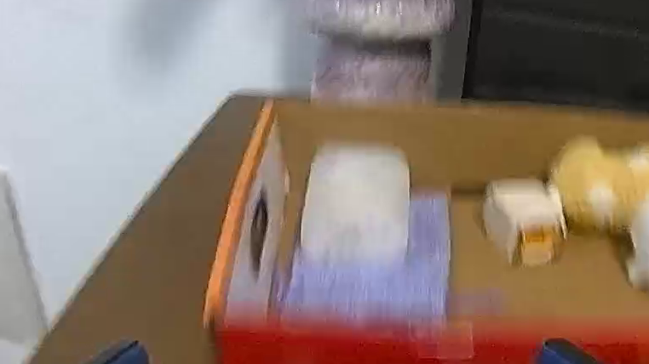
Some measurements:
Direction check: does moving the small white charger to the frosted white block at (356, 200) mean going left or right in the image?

left

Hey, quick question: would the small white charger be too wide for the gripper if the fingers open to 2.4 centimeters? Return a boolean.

true

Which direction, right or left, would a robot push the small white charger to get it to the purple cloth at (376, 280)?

left

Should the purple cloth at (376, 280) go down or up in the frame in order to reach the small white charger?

up

